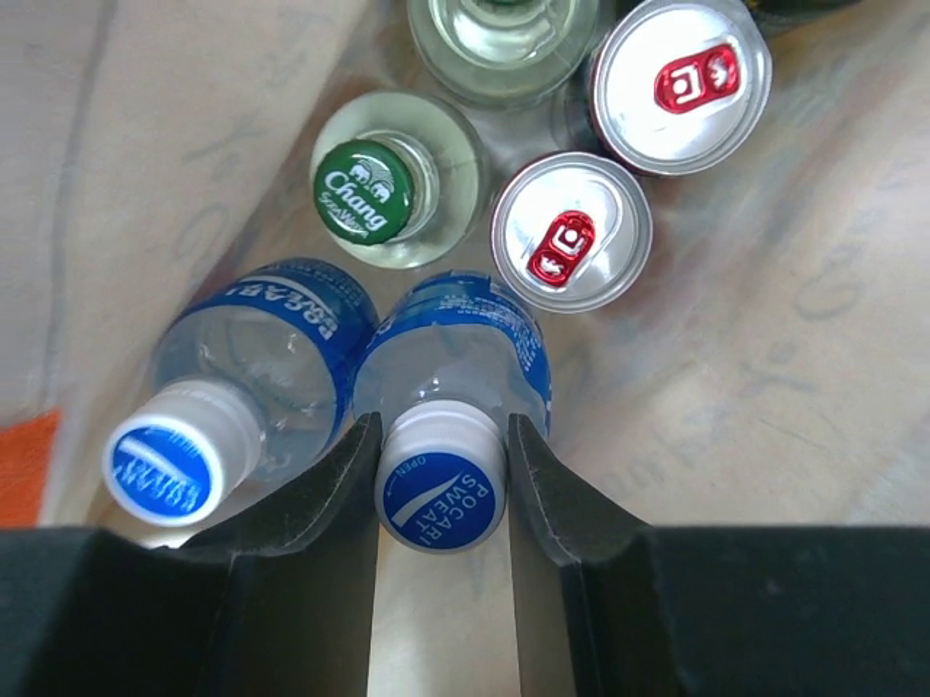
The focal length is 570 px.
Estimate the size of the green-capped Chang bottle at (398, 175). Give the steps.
Physical span ~ 5.8 cm
Endpoints: (398, 92), (398, 267)
Apparent span = 267 - 92 = 175 px
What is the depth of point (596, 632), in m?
0.056
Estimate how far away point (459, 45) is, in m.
0.173
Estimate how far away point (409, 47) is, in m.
0.206
